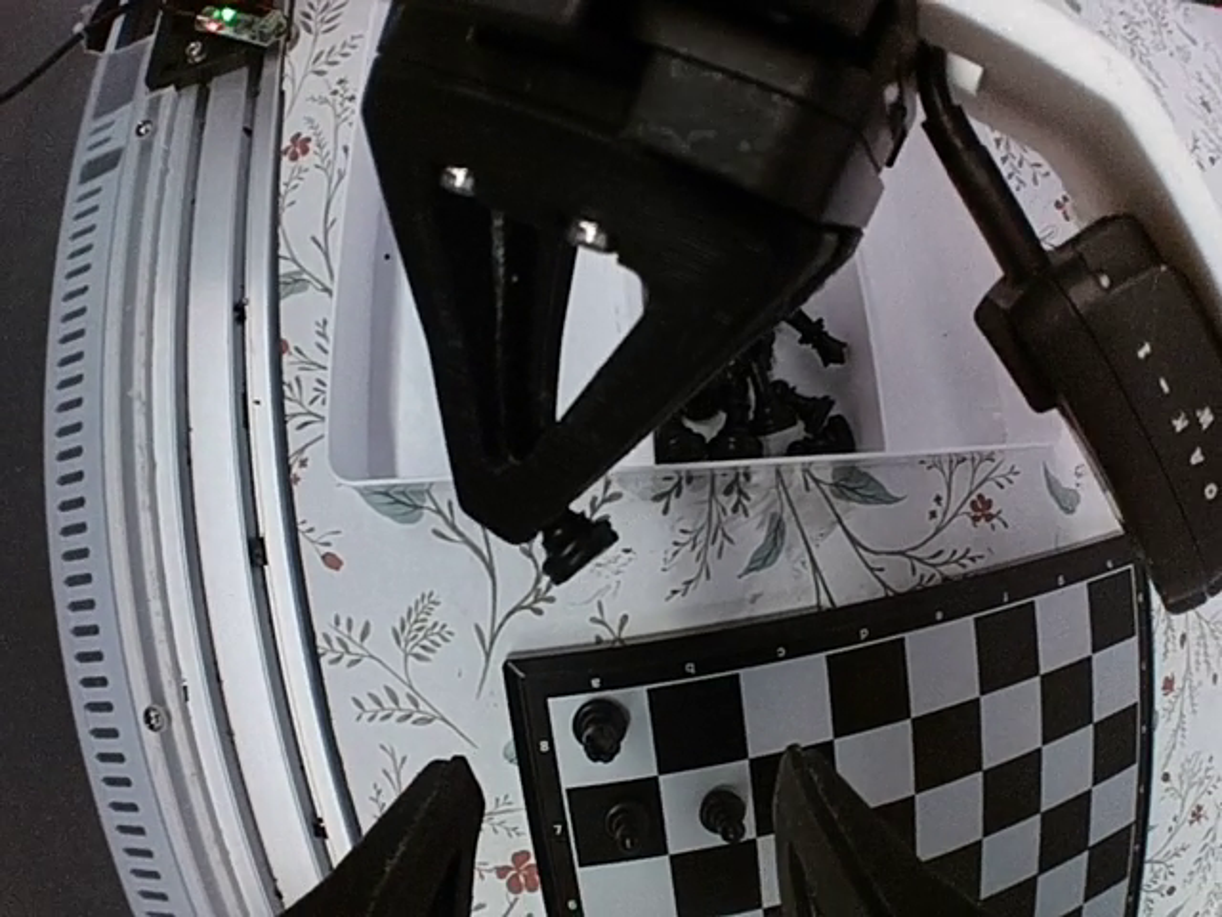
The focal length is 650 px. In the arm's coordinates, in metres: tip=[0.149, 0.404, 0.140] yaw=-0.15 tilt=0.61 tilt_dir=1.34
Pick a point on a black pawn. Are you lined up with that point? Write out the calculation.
Black pawn: at (600, 725)
Spot straight below the gripper: (600, 672)
Offset right in the picture ~ -0.001 m
Offset up in the picture ~ -0.016 m
Picture right, in the arm's axes = (cos(yaw), sin(yaw)) = (cos(-0.15), sin(-0.15)) = (0.989, -0.149)
Picture up, in the arm's axes = (-sin(yaw), cos(yaw)) = (0.149, 0.989)
Move = offset right * picture right + offset up * picture up = -0.001 * (0.989, -0.149) + (-0.016) * (0.149, 0.989) = (-0.003, -0.016) m
New position = tip + move = (0.149, 0.404) + (-0.003, -0.016) = (0.146, 0.388) m
Length of the move = sqrt((-0.003)**2 + (-0.016)**2) = 0.016 m
Lined up (within 0.02 m)? 0.016 < 0.02, so yes
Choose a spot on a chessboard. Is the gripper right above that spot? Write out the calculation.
Chessboard: at (978, 705)
Spot straight below the gripper: (600, 672)
Offset right in the picture ~ 0.142 m
Offset up in the picture ~ -0.026 m
Picture right, in the arm's axes = (cos(yaw), sin(yaw)) = (cos(-0.15), sin(-0.15)) = (0.989, -0.149)
Picture up, in the arm's axes = (-sin(yaw), cos(yaw)) = (0.149, 0.989)
Move = offset right * picture right + offset up * picture up = 0.142 * (0.989, -0.149) + (-0.026) * (0.149, 0.989) = (0.137, -0.047) m
New position = tip + move = (0.149, 0.404) + (0.137, -0.047) = (0.286, 0.357) m
Length of the move = sqrt(0.137**2 + (-0.047)**2) = 0.145 m
Lined up (within 0.02 m)? 0.145 >= 0.02, so no
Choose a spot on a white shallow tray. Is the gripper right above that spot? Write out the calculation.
White shallow tray: at (923, 386)
Spot straight below the gripper: (600, 672)
Offset right in the picture ~ 0.132 m
Offset up in the picture ~ 0.101 m
Picture right, in the arm's axes = (cos(yaw), sin(yaw)) = (cos(-0.15), sin(-0.15)) = (0.989, -0.149)
Picture up, in the arm's axes = (-sin(yaw), cos(yaw)) = (0.149, 0.989)
Move = offset right * picture right + offset up * picture up = 0.132 * (0.989, -0.149) + 0.101 * (0.149, 0.989) = (0.146, 0.080) m
New position = tip + move = (0.149, 0.404) + (0.146, 0.080) = (0.295, 0.484) m
Length of the move = sqrt(0.146**2 + 0.080**2) = 0.166 m
Lined up (within 0.02 m)? 0.166 >= 0.02, so no
